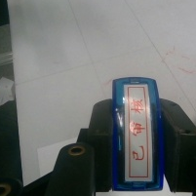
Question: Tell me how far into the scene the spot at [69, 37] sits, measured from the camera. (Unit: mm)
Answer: around 333 millimeters

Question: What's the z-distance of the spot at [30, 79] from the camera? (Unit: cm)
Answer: around 29.4 centimeters

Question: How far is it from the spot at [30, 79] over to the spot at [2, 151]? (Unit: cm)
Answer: around 9.8 centimeters

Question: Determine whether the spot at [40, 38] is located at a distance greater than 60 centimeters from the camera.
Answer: no

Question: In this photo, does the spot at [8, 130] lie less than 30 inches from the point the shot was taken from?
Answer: yes

